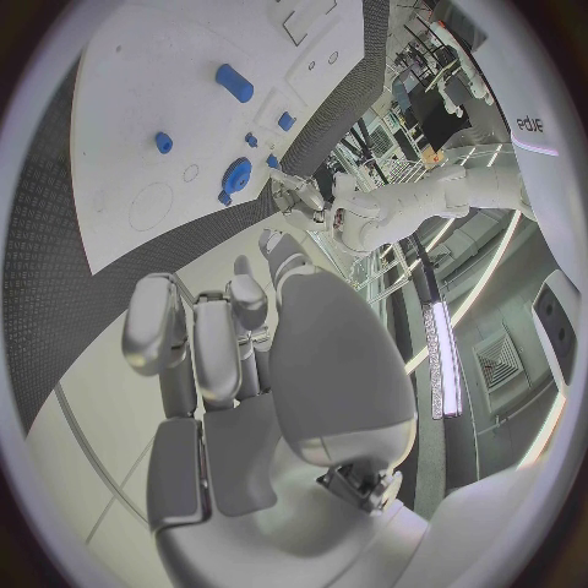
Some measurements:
[request] Quick one: the surface at <191, 207> nearer the lens than the surface at <164, 262>? Yes or no?
[reply] Yes
[request] From the camera's point of view, is the surface at <152, 267> more than 11 cm away? Yes or no?
[reply] Yes
[request] For the surface at <286, 108> and the surface at <214, 233>, which is farther from the camera?
[reply] The surface at <214, 233>
